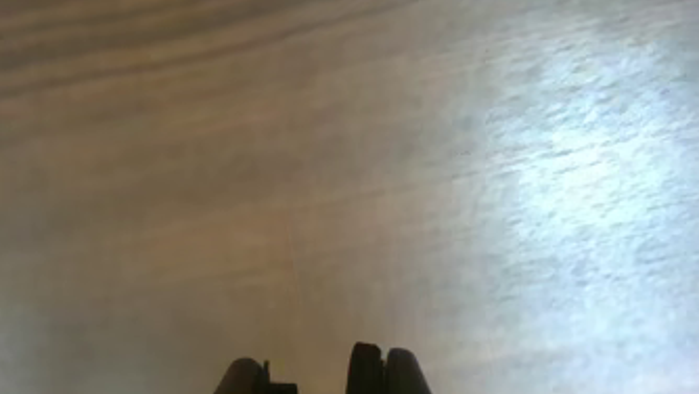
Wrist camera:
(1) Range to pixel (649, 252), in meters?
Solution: About 0.308 meters from the camera.
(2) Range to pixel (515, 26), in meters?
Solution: About 0.235 meters from the camera.
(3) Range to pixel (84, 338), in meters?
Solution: About 0.296 meters from the camera.
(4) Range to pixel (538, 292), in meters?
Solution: About 0.315 meters from the camera.
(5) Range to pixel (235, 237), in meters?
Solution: About 0.273 meters from the camera.
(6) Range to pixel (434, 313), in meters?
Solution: About 0.314 meters from the camera.
